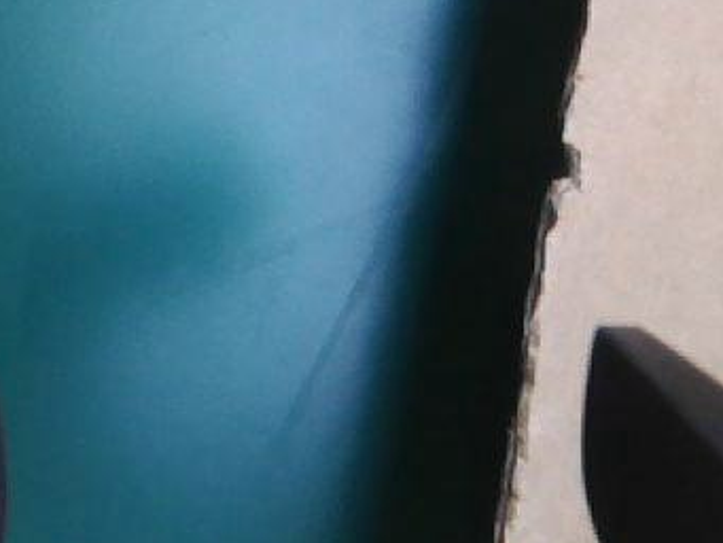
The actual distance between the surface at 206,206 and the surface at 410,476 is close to 7cm.
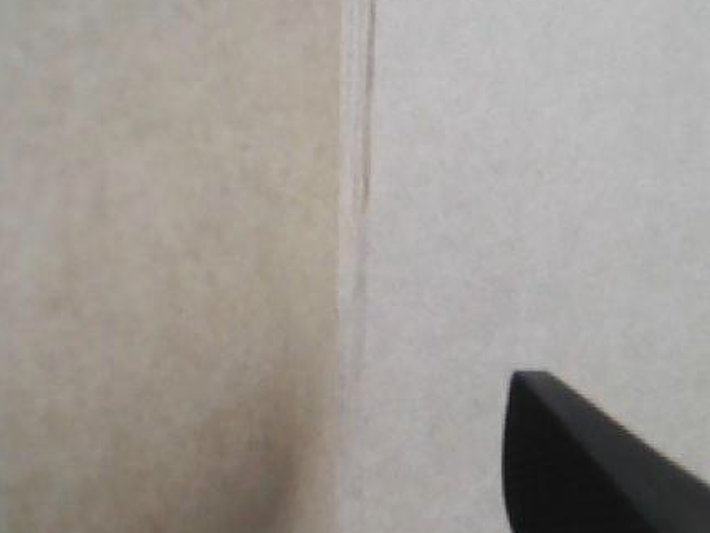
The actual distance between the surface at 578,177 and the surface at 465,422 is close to 6cm.
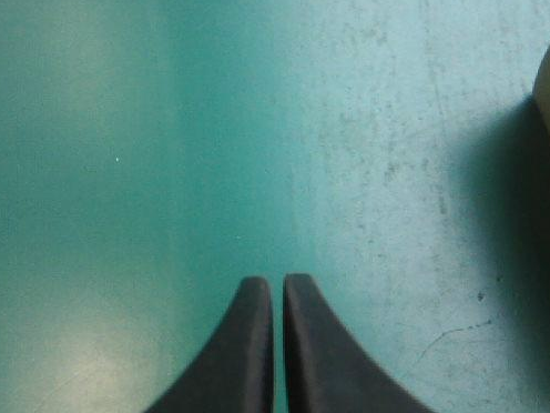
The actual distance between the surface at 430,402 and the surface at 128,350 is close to 15cm.
